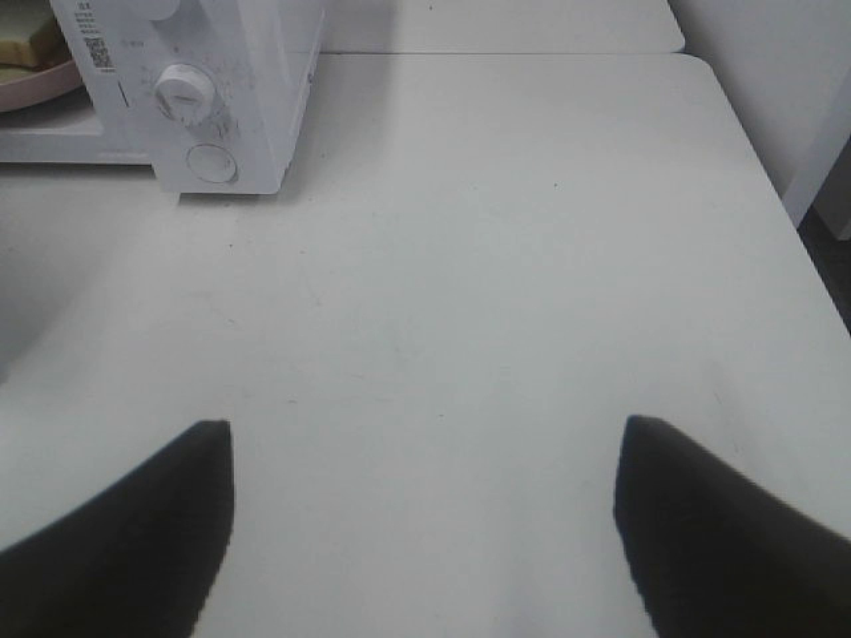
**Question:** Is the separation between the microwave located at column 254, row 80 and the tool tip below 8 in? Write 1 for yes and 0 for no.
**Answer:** 0

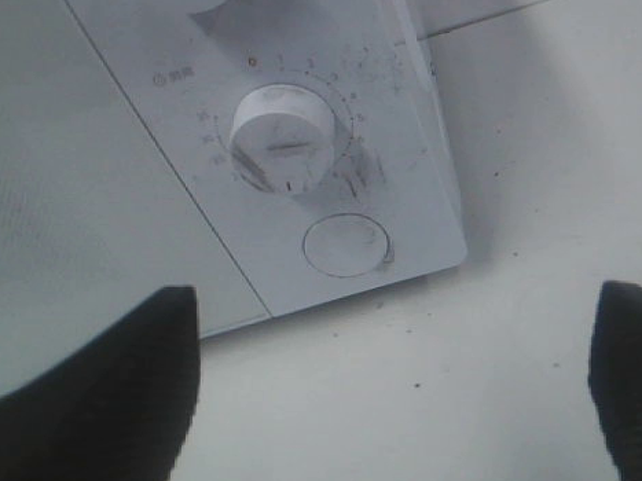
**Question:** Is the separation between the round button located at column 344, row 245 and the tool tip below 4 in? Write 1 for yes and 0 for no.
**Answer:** 0

